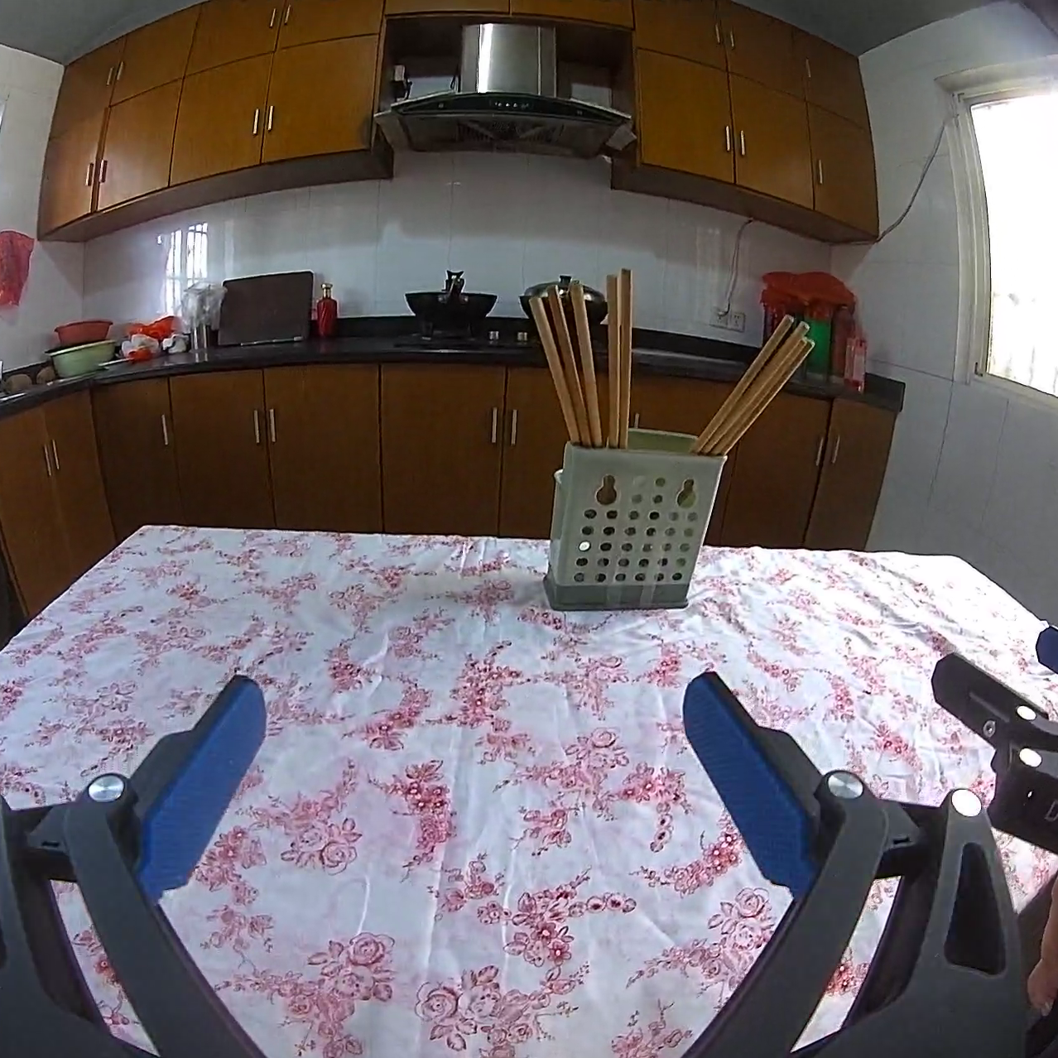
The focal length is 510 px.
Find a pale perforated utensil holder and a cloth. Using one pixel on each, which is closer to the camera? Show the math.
Pale perforated utensil holder: at (633, 510), depth ≈ 38.4 cm
Cloth: at (477, 842), depth ≈ 21.9 cm
Compare the depths: 21.9 < 38.4
Answer: cloth
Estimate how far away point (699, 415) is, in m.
1.48
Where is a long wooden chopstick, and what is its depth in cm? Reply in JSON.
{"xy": [536, 300], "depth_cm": 27.9}
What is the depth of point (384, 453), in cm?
154.4
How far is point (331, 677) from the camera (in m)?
0.33
